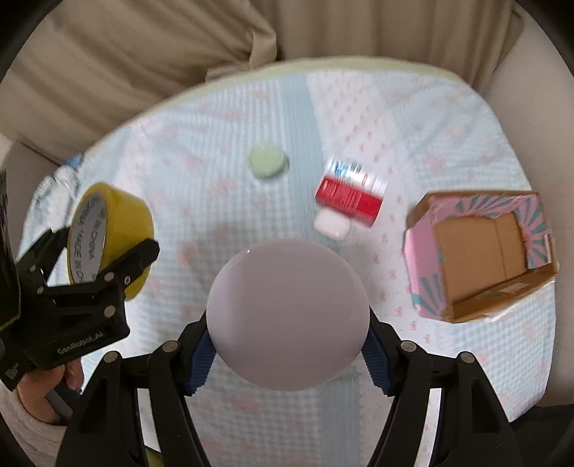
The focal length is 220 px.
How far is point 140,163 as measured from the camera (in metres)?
0.48

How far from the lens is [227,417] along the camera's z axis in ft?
0.98

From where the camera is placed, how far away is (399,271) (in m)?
0.32

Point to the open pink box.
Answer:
[479,252]

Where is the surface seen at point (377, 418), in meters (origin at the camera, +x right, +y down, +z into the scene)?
(0.150, 0.292, 0.260)

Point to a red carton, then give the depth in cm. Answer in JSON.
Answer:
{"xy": [350, 199], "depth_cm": 32.9}

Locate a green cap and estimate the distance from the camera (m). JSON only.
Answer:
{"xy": [267, 162], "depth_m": 0.398}

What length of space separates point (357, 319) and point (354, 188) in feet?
0.94

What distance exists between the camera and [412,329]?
0.969 ft

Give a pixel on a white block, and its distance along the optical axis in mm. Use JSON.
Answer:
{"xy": [332, 225], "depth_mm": 351}

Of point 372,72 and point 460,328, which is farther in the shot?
point 372,72

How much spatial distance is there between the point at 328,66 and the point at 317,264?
648 millimetres

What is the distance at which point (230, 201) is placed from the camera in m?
0.40

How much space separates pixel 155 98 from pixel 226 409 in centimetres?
97.6

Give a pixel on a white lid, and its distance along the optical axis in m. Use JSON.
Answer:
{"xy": [288, 314], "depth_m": 0.085}

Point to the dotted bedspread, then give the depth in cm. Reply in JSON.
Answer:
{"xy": [201, 201], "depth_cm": 40.9}

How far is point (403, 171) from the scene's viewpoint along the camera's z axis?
0.36 metres

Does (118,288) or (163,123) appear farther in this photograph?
(163,123)

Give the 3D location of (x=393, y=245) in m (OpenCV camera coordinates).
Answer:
(0.175, 0.001, 0.335)

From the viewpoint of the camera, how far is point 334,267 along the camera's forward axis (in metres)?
0.09

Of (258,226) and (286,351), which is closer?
(286,351)

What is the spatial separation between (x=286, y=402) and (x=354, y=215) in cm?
32.5

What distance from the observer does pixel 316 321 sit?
0.279ft
